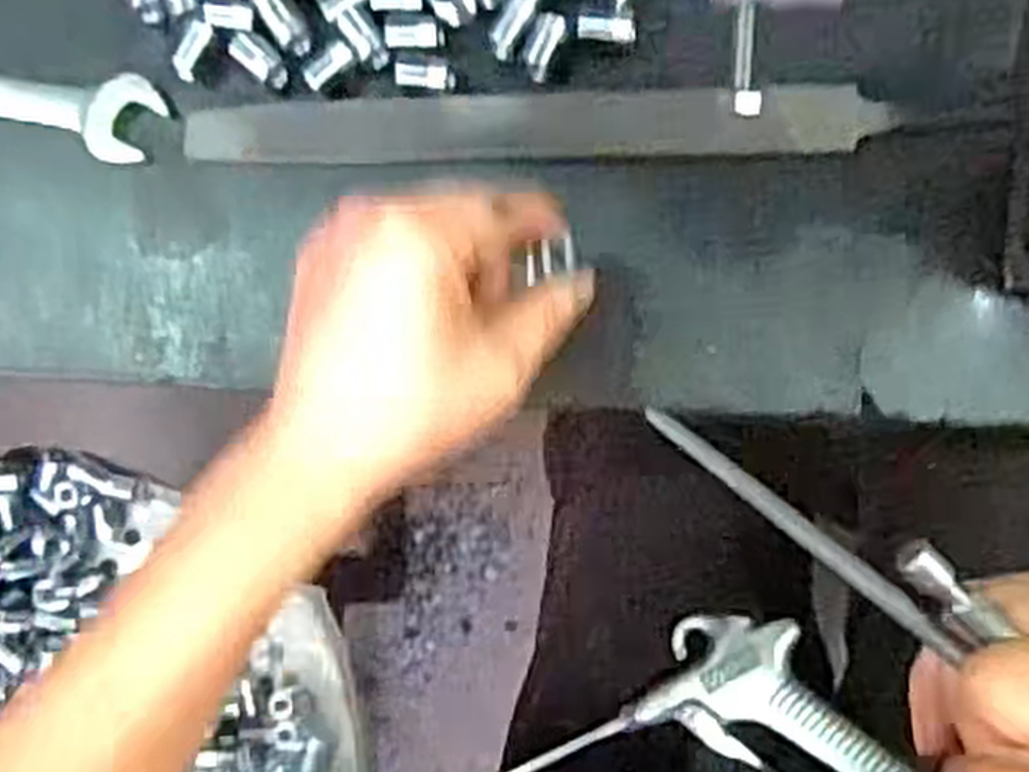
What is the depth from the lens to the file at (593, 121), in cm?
41.0
